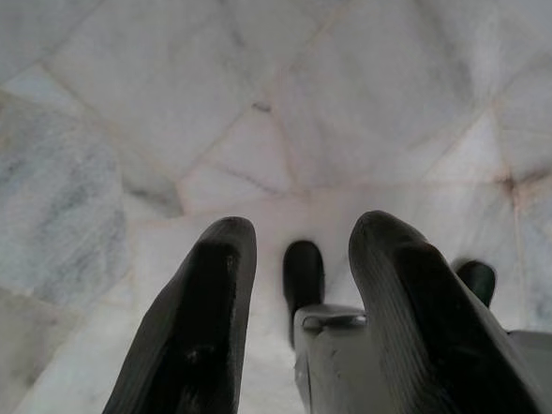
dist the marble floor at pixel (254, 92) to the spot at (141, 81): 20.0 centimeters.
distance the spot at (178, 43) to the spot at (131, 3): 11.2 centimeters.
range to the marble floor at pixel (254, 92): 67.9 centimeters.
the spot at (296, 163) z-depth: 67.6 centimeters.
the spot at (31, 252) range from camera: 67.3 centimeters.
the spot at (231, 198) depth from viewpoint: 67.2 centimeters.
